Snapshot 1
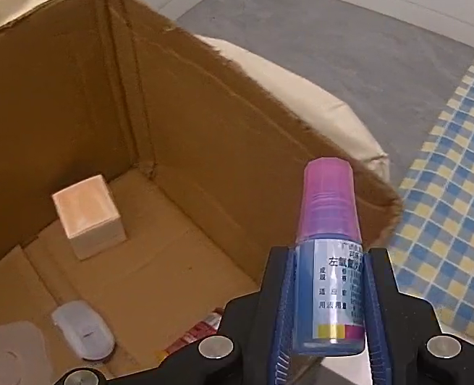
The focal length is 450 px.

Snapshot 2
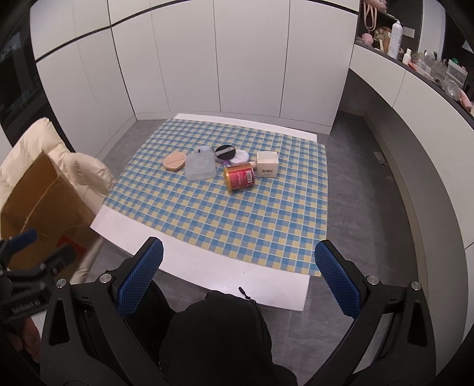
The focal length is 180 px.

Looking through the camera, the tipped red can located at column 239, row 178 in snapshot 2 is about forty centimetres away.
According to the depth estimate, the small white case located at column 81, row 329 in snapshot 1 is thirty-four centimetres from the camera.
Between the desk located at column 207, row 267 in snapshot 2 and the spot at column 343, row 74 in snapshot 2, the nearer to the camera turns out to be the desk located at column 207, row 267 in snapshot 2.
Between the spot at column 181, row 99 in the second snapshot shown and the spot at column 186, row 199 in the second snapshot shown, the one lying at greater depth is the spot at column 181, row 99 in the second snapshot shown.
